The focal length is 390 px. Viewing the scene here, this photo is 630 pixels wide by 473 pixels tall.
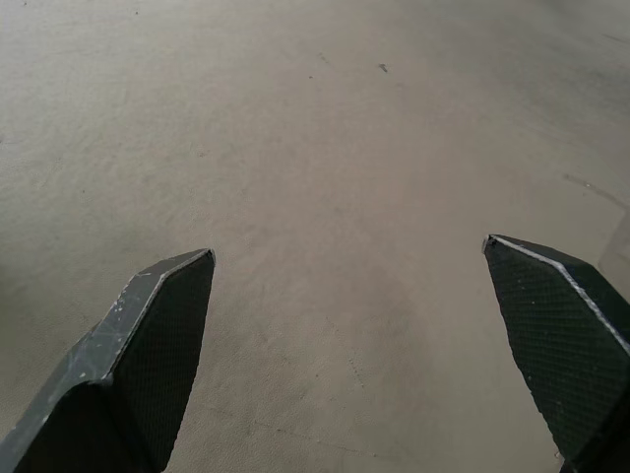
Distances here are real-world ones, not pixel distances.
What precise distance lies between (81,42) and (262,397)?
191mm

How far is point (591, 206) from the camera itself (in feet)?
0.675

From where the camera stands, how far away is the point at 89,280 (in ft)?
0.403

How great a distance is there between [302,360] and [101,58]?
173mm

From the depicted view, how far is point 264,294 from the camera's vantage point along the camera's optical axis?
0.135m

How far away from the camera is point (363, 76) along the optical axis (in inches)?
9.10

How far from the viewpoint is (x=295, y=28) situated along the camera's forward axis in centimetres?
24.7

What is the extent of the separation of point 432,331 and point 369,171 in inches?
3.12

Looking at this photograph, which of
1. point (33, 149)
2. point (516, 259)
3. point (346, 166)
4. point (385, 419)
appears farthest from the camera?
point (346, 166)

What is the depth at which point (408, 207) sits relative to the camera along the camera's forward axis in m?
0.174

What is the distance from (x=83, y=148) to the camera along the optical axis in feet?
0.497

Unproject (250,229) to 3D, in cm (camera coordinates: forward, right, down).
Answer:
(14.9, -2.5, -0.3)

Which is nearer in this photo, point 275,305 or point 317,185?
point 275,305

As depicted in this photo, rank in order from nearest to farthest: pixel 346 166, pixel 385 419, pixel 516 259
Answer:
pixel 516 259
pixel 385 419
pixel 346 166

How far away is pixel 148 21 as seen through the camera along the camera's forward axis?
0.215 m

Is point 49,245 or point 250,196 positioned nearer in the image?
point 49,245

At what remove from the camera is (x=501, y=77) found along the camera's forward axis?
27.4cm

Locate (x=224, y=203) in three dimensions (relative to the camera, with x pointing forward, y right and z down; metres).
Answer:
(0.153, -0.035, -0.014)

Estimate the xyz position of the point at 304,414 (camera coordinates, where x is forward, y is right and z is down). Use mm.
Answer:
(116, -3, 53)

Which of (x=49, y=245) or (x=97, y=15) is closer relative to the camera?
(x=49, y=245)

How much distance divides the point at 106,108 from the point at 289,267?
4.26 inches

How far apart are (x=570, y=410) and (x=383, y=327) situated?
7.3cm

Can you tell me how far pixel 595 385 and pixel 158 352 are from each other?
0.238 feet
